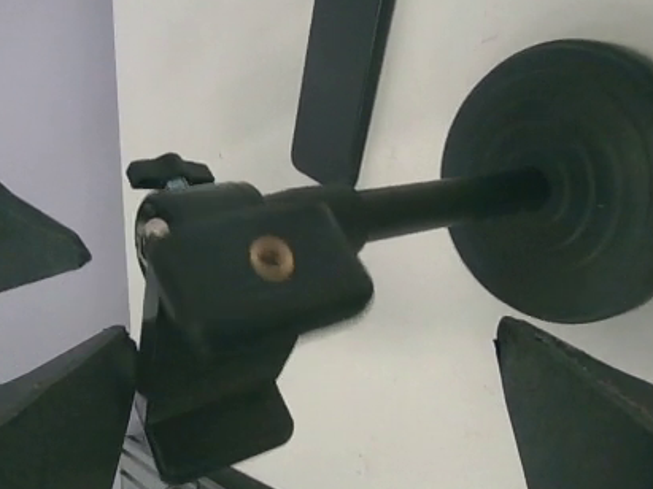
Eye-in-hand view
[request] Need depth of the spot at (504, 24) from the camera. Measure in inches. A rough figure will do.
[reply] About 11 inches
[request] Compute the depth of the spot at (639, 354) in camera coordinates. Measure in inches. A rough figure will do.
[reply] About 9 inches
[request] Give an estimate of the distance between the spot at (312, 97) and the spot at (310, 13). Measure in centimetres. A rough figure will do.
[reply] About 6 centimetres
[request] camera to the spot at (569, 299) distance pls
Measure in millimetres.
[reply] About 234 millimetres
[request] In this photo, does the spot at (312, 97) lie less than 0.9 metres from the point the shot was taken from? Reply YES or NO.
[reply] YES
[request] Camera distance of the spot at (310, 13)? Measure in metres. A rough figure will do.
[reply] About 0.41 metres
